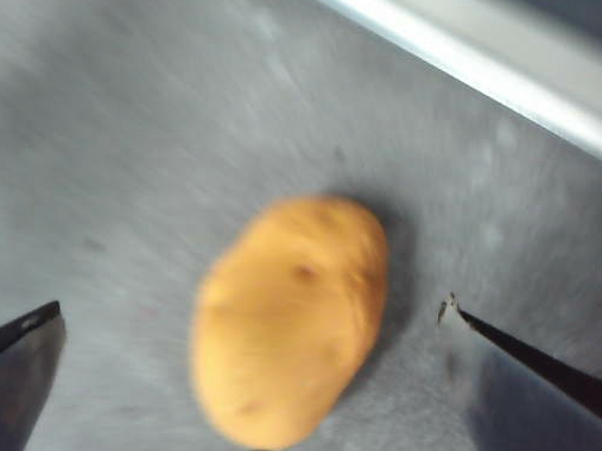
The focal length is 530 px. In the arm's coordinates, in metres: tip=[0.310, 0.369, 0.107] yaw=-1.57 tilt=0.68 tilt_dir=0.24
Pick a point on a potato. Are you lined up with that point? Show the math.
Potato: pixel (291, 315)
Going straight down, the gripper lands at: (276, 329)
Error right in the image ≈ 0.005 m
Error up in the image ≈ 0.005 m
Image right, in the arm's axes = (cos(yaw), sin(yaw)) = (cos(-1.57), sin(-1.57)) = (0.001, -1.000)
Image up, in the arm's axes = (-sin(yaw), cos(yaw)) = (1.000, 0.001)
Move = error right · image right + error up · image up = 0.005 · (0.001, -1.000) + 0.005 · (1.000, 0.001) = (0.005, -0.005) m
Goal = tip + move = (0.310, 0.369) + (0.005, -0.005) = (0.315, 0.364) m
Distance to move = √(0.005² + (-0.005)²) = 0.007 m
Lined up (within 0.02 m)? 0.007 < 0.02, so yes
